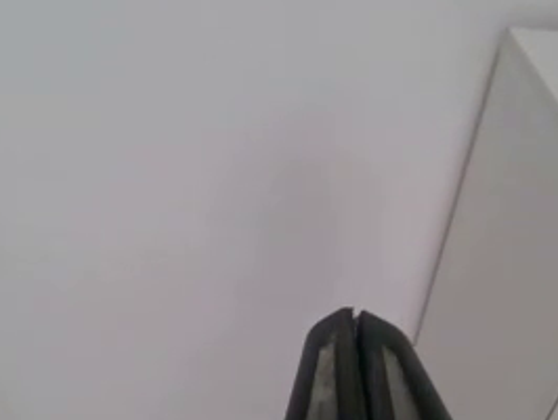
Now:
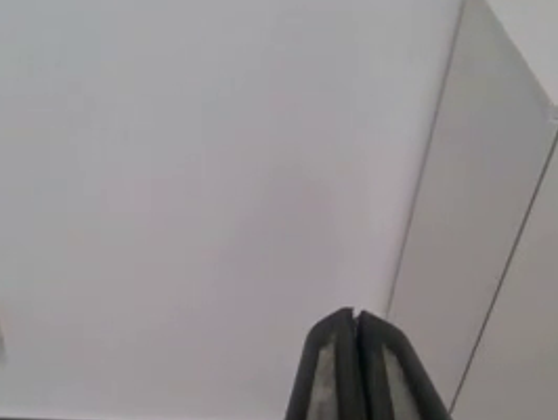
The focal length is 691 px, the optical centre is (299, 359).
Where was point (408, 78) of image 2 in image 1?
[429, 137]
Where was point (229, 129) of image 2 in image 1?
[223, 194]
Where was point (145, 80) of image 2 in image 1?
[124, 143]
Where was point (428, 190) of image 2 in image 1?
[453, 263]
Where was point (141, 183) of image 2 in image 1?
[123, 254]
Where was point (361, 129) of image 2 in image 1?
[375, 192]
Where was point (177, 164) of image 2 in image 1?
[163, 233]
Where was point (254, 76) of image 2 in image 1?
[251, 137]
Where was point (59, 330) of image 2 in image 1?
[38, 406]
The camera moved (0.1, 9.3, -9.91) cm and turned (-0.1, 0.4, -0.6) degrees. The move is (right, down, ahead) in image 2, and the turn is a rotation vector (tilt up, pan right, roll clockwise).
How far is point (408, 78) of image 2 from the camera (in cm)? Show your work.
In image 1: (429, 137)
Lens distortion: small
Without the rotation = (429, 137) rotated by (0.1, -0.4, 0.6) degrees = (426, 137)
Parallax in y = 137 - 78 = 59 px
Pixels from centre = 137 - 359 = -222 px
Depth = (focal length · move down - pixels from centre · move ahead) / parallax = (691 · 9.3 - (-222) · (-9.91)) / 59 = (6426.3 - 2200.02) / 59 = 4226.28 / 59 = 71.6 cm
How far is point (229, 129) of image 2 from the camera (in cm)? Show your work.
In image 1: (223, 194)
Lens distortion: small
Without the rotation = (223, 194) rotated by (0.1, -0.4, 0.6) degrees = (220, 192)
Parallax in y = 192 - 129 = 63 px
Pixels from centre = 192 - 359 = -167 px
Depth = (focal length · move down - pixels from centre · move ahead) / parallax = (691 · 9.3 - (-167) · (-9.91)) / 63 = (6426.3 - 1654.97) / 63 = 4771.33 / 63 = 75.7 cm
